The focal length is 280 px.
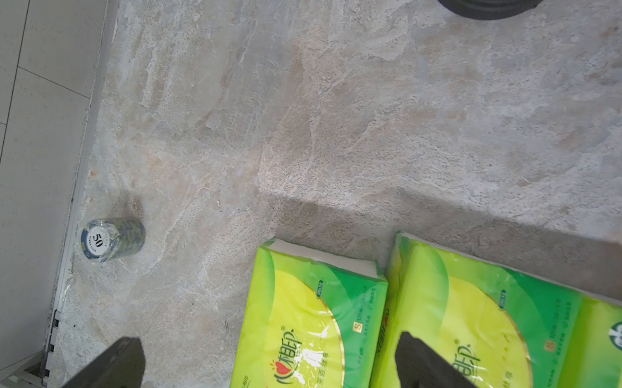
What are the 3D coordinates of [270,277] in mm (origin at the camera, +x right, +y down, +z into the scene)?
(-30, 56, 195)

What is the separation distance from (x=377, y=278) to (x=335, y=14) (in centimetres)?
22.4

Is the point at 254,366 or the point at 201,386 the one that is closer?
the point at 254,366

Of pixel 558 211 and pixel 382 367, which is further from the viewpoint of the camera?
pixel 558 211

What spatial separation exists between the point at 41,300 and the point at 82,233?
0.560ft

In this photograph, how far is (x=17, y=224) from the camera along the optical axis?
0.27m

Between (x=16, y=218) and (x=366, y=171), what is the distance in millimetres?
380

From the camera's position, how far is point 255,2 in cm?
27.1

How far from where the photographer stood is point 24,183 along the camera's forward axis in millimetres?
268

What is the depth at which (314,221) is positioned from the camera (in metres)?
0.26

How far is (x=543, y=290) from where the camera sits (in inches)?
7.53

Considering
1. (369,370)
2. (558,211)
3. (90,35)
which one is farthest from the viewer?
(90,35)

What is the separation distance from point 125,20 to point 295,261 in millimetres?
312

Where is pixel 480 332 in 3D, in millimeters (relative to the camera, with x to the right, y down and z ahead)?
(101, 79, 187)

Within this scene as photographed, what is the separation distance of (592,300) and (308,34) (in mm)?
274

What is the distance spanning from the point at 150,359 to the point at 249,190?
194mm

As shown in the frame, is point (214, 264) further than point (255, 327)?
Yes

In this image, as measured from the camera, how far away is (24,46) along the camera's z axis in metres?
0.25

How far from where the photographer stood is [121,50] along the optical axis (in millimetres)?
280

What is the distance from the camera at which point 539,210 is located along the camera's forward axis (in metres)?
0.25

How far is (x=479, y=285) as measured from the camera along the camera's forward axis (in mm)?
190

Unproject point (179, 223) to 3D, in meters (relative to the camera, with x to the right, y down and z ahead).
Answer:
(-0.136, 0.029, 0.269)

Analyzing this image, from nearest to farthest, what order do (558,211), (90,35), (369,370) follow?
(369,370) < (558,211) < (90,35)
